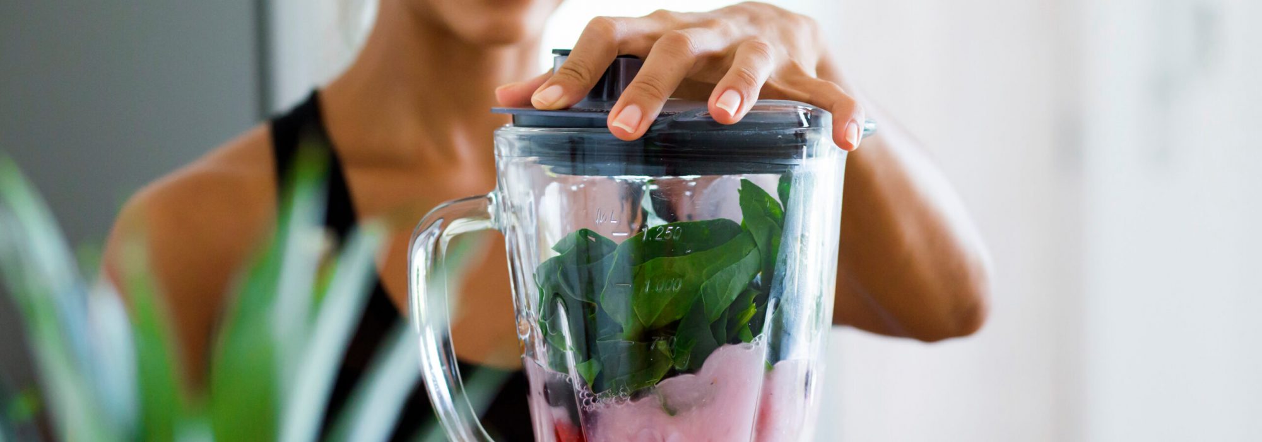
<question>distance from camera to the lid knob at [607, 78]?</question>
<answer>20in</answer>
